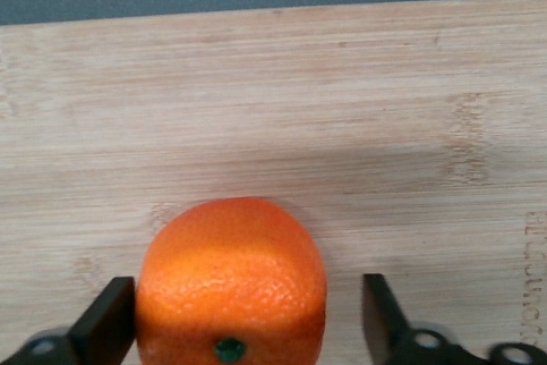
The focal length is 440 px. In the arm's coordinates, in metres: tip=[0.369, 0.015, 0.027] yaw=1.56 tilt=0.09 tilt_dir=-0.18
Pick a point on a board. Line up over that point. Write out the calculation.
Board: at (390, 116)
Where the gripper would land: (251, 308)
Offset right in the picture ~ 0.054 m
Offset up in the picture ~ 0.070 m
Picture right, in the arm's axes = (cos(yaw), sin(yaw)) = (cos(1.56), sin(1.56)) = (0.011, 1.000)
Picture up, in the arm's axes = (-sin(yaw), cos(yaw)) = (-1.000, 0.011)
Move = offset right * picture right + offset up * picture up = 0.054 * (0.011, 1.000) + 0.070 * (-1.000, 0.011) = (-0.069, 0.055) m
New position = tip + move = (0.369, 0.015) + (-0.069, 0.055) = (0.300, 0.070) m
Length of the move = sqrt((-0.069)**2 + 0.055**2) = 0.088 m
Already lined up (within 0.02 m)? 0.088 >= 0.02, so no
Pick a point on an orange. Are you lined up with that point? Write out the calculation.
Orange: at (230, 300)
Where the gripper would land: (251, 308)
Offset right in the picture ~ -0.003 m
Offset up in the picture ~ 0.023 m
Picture right, in the arm's axes = (cos(yaw), sin(yaw)) = (cos(1.56), sin(1.56)) = (0.011, 1.000)
Picture up, in the arm's axes = (-sin(yaw), cos(yaw)) = (-1.000, 0.011)
Move = offset right * picture right + offset up * picture up = -0.003 * (0.011, 1.000) + 0.023 * (-1.000, 0.011) = (-0.023, -0.003) m
New position = tip + move = (0.369, 0.015) + (-0.023, -0.003) = (0.346, 0.012) m
Length of the move = sqrt((-0.023)**2 + (-0.003)**2) = 0.023 m
Lined up (within 0.02 m)? 0.023 >= 0.02, so no
